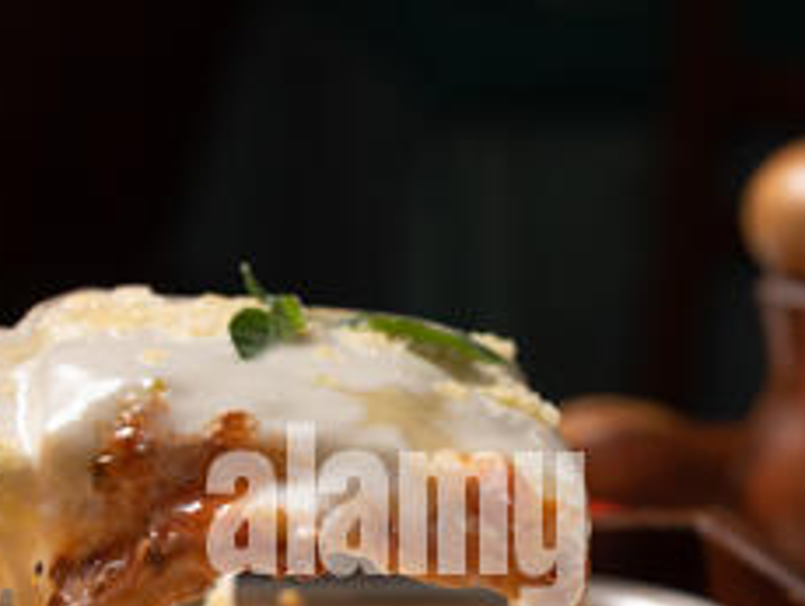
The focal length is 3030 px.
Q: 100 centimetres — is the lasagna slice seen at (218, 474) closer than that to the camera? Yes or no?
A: Yes
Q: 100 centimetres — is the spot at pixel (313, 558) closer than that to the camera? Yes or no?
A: Yes
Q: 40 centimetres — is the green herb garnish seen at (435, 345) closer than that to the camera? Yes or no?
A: No
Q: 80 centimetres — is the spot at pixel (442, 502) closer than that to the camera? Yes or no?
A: Yes
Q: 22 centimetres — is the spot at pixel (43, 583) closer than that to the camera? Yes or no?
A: No
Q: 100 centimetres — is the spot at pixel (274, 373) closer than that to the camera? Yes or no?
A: Yes
